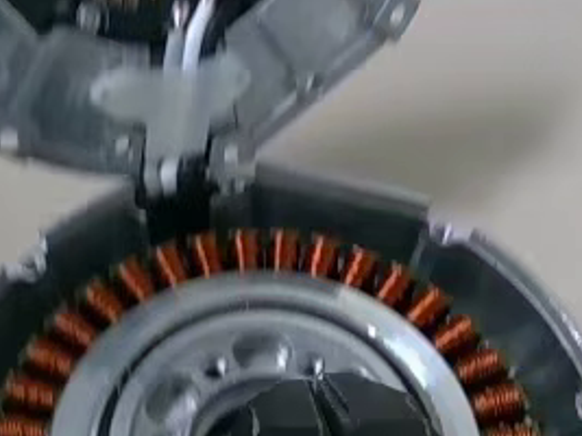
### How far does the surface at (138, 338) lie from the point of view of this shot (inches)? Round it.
5 inches.

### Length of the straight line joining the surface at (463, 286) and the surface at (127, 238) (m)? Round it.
0.05 meters.

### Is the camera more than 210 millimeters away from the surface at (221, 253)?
No.

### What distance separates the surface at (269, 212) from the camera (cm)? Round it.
14 centimeters.

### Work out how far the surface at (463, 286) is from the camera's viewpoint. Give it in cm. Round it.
14 centimeters.

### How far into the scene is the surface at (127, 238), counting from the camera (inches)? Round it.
5 inches.

